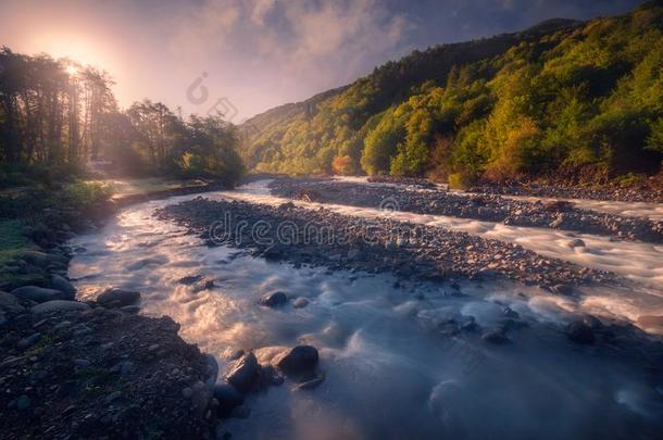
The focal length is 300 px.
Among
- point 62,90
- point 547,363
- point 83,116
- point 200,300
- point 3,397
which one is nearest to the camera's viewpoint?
point 3,397

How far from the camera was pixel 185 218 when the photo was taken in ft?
45.7

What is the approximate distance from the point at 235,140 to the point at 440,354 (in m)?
38.9

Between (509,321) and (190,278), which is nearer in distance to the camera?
(509,321)

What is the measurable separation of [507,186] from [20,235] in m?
22.3

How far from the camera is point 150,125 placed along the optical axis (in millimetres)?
44062

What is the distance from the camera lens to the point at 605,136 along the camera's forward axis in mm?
15500

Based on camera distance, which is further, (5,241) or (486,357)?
(5,241)

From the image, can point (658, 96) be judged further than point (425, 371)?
Yes

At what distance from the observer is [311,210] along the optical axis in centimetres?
1455

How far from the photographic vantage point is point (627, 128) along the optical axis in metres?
15.1

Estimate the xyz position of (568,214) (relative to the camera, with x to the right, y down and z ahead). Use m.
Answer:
(8.59, -0.20, 10.77)

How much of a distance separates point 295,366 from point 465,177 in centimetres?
1938

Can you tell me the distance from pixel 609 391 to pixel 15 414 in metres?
6.18

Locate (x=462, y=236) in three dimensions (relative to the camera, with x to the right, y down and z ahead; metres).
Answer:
(4.05, 0.50, 9.21)

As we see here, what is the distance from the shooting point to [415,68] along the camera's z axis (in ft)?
248

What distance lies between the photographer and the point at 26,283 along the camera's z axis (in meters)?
5.32

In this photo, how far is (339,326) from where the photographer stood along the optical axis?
17.2ft

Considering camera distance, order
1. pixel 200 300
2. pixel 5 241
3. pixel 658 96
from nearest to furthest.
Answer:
pixel 200 300, pixel 5 241, pixel 658 96

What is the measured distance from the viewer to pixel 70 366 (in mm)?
3199

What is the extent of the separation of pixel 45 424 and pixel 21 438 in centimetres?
15

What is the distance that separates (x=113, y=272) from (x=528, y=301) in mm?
9456

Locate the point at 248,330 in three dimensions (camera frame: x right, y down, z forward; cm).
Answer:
(-138, 185, 496)
